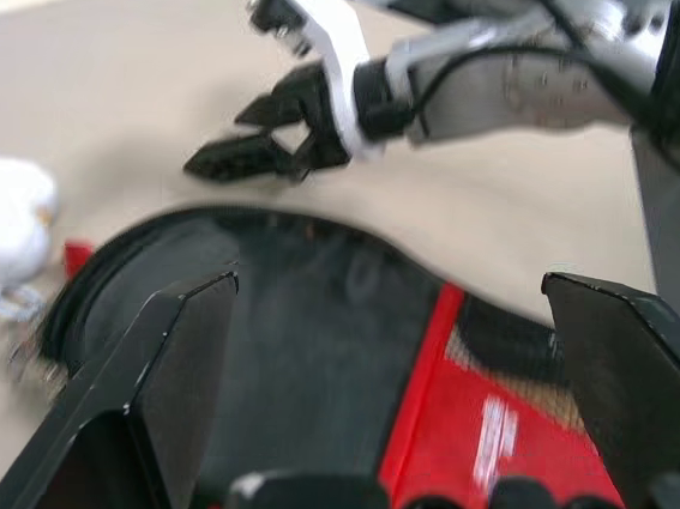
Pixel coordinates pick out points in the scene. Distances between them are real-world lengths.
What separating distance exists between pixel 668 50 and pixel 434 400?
18.8cm

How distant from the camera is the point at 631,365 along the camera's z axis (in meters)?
0.072

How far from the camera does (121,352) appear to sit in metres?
0.066

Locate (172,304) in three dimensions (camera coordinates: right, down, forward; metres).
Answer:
(-0.027, 0.008, 0.076)

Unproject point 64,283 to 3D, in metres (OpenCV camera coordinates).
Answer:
(-0.141, 0.015, 0.242)

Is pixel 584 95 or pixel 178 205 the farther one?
pixel 178 205

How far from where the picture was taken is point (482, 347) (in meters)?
0.254

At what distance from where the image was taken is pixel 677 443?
0.062m

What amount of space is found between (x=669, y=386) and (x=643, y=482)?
0.016 metres

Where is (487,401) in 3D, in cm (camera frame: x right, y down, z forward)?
(7.2, 7.2, 22.7)

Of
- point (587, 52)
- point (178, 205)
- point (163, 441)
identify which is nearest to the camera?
point (163, 441)

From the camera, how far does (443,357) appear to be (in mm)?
244

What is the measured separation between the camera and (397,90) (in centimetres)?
25.7

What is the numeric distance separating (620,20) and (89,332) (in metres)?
0.280

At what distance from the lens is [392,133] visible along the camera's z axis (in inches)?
10.66

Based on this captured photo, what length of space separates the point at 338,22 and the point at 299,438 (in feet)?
0.710

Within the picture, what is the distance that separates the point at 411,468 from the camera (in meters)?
0.198

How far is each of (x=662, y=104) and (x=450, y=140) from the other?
10.5 centimetres

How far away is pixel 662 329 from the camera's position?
0.225ft

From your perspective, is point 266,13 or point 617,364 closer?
point 617,364

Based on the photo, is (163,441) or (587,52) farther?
(587,52)

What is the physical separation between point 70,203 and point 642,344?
1.027ft

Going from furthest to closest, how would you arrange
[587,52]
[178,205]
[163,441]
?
[178,205] > [587,52] > [163,441]
